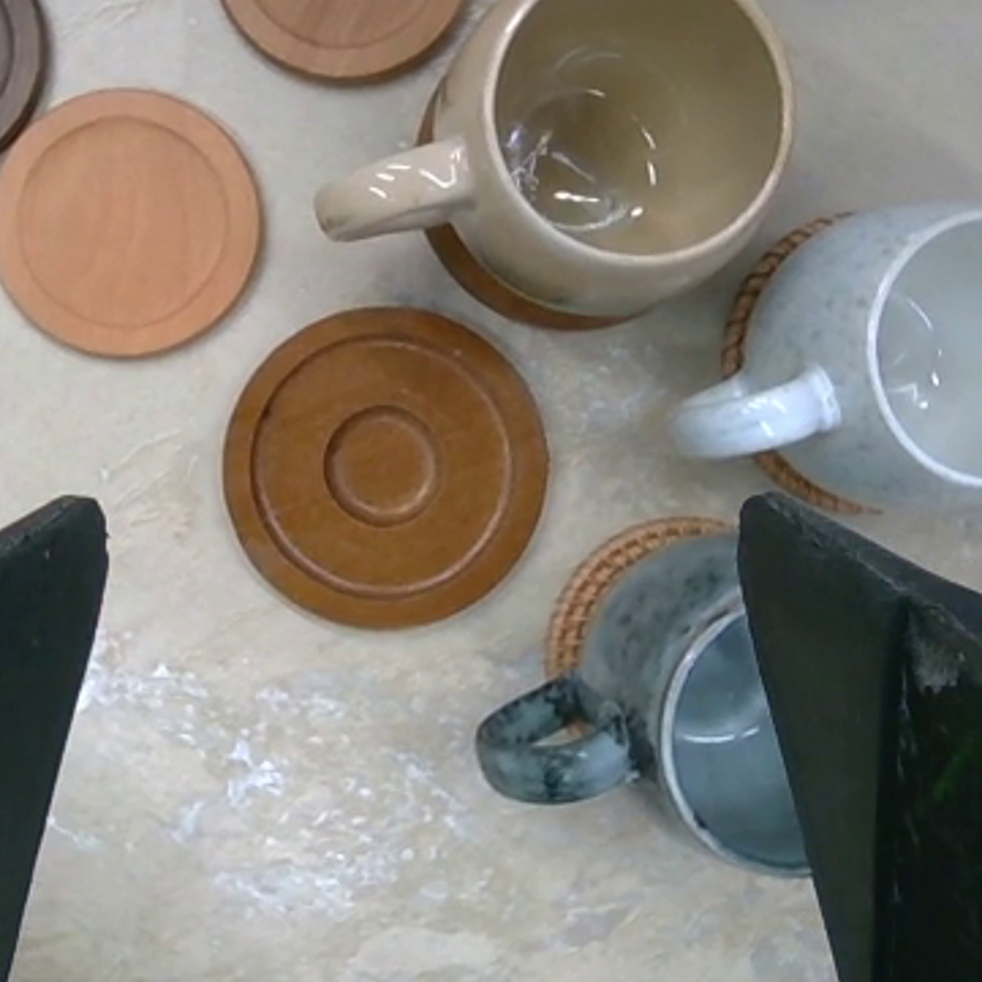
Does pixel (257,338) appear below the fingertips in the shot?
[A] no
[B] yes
A
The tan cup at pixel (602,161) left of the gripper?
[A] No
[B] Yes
A
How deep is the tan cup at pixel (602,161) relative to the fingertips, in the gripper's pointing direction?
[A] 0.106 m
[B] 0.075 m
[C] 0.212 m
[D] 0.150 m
C
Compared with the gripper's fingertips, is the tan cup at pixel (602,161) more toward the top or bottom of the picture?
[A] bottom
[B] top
B
